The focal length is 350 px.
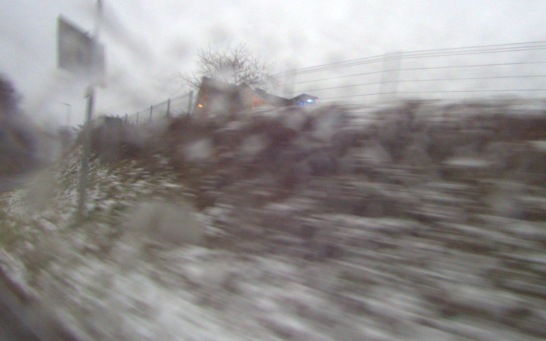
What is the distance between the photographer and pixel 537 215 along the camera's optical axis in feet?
9.75

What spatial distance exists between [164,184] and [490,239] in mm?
5530

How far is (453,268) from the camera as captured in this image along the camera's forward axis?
2874 millimetres

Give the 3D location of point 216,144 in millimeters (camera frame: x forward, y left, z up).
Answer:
(6808, 1090, 468)

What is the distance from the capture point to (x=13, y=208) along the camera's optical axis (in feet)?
28.4

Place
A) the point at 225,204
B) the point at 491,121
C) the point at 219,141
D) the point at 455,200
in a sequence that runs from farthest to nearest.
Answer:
the point at 219,141
the point at 225,204
the point at 491,121
the point at 455,200

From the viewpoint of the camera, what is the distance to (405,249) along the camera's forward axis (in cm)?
319

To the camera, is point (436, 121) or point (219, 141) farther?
point (219, 141)

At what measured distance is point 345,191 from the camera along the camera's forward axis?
413 centimetres

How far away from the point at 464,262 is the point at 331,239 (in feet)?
4.17

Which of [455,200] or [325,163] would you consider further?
[325,163]

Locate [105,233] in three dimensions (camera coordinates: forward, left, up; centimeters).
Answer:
(548, 260, -95)

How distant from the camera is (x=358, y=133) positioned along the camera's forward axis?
4778 millimetres

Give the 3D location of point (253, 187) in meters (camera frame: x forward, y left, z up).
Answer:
(5.00, 0.27, -0.25)

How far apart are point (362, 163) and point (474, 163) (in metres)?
1.27

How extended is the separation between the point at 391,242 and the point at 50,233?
220 inches

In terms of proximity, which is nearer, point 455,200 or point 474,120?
point 455,200

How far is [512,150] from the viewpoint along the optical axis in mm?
3524

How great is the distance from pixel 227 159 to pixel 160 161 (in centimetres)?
271

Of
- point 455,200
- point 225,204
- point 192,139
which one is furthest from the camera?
point 192,139

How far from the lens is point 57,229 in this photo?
625 centimetres

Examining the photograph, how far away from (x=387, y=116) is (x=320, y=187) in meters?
1.49

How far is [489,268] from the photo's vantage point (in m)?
2.78
